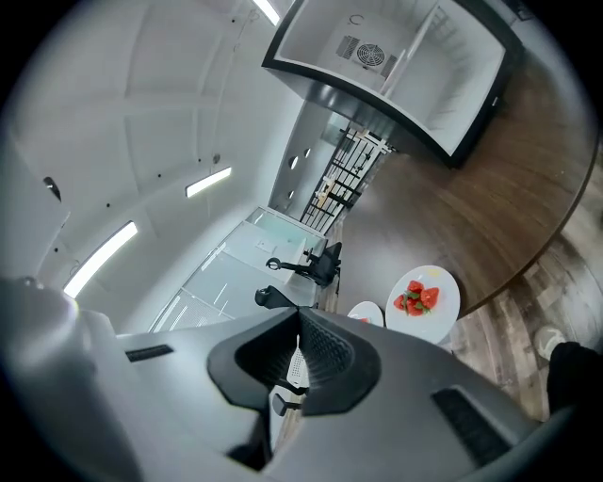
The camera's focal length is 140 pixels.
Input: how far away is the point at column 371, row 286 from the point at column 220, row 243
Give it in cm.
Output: Roughly 339.9 centimetres.
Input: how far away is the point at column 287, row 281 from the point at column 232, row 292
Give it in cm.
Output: Roughly 112.4 centimetres.
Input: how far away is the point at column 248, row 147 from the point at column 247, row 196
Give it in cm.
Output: Roughly 159.7 centimetres.
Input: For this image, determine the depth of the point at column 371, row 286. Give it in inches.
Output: Approximately 16.3 inches.
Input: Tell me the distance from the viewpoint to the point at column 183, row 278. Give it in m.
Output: Maybe 2.232 metres.
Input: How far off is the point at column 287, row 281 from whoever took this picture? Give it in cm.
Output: Somewhere near 290.6 centimetres.
